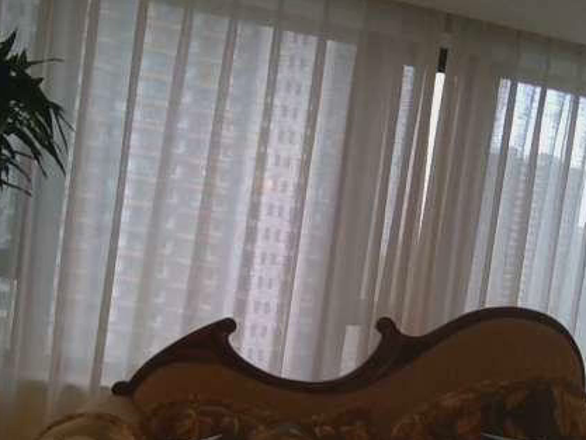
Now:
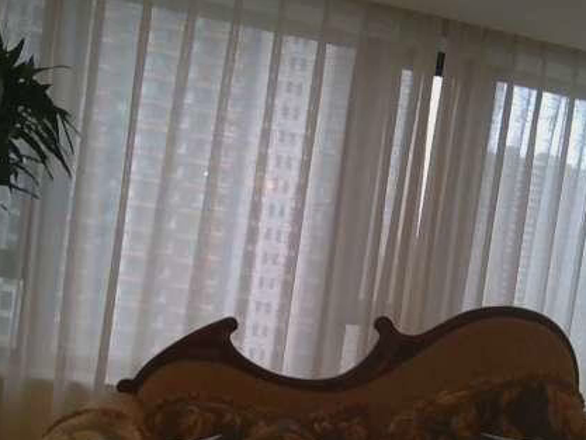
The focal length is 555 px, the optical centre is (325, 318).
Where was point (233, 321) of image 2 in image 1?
[232, 321]
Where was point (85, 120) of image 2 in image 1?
[80, 118]
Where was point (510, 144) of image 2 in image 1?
[514, 142]
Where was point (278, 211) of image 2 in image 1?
[278, 211]
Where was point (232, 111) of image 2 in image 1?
[231, 110]
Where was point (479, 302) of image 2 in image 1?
[482, 303]
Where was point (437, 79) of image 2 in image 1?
[440, 76]
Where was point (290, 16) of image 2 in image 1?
[289, 12]
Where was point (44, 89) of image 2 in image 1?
[36, 83]
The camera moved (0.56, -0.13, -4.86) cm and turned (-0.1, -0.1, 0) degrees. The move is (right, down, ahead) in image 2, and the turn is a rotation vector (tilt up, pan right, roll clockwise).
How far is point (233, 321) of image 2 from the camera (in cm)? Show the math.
Match in image 1: (232, 321)
Lens distortion: small
Without the rotation = (232, 321) rotated by (0.1, 0.1, 0) degrees = (233, 320)
Shift in y = 320 - 321 = -1 px, too small to triangulate
Depth ≈ 193.1 cm
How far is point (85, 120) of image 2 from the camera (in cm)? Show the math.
Match in image 1: (80, 118)
Lens distortion: small
Without the rotation = (80, 118) rotated by (0.1, 0.1, 0) degrees = (81, 117)
Shift in x = 81 - 85 = -4 px, too small to triangulate
Depth ≈ 235.8 cm
